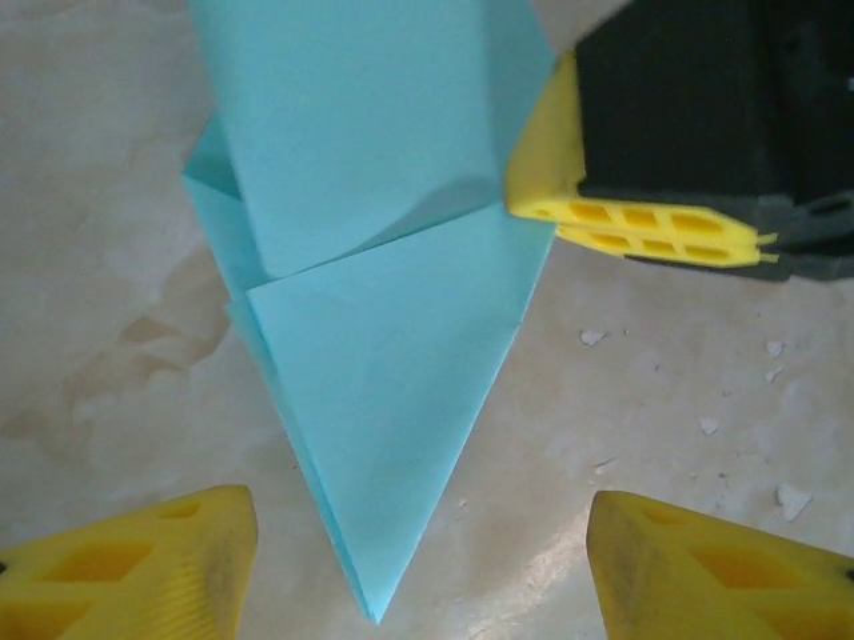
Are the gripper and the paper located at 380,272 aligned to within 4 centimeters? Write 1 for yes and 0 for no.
1
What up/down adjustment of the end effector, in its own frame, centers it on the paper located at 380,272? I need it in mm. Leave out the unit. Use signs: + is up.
23
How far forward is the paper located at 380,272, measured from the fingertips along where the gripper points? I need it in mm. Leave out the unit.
63
